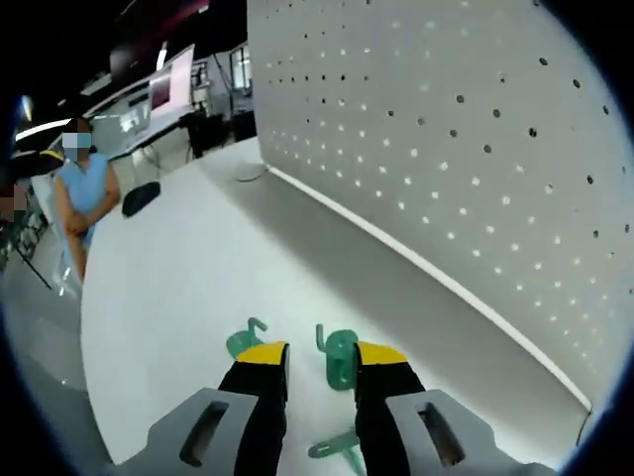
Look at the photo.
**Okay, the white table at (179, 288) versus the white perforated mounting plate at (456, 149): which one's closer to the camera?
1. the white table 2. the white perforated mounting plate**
2

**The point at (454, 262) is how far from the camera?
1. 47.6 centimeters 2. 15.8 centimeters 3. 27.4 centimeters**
2

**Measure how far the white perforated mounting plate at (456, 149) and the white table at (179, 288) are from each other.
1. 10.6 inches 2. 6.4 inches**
1

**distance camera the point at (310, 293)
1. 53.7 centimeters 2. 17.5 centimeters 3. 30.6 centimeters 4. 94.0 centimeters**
2

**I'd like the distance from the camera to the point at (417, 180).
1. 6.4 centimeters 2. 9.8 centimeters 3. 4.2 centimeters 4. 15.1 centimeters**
4

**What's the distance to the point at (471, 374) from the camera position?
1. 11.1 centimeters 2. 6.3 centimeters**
1

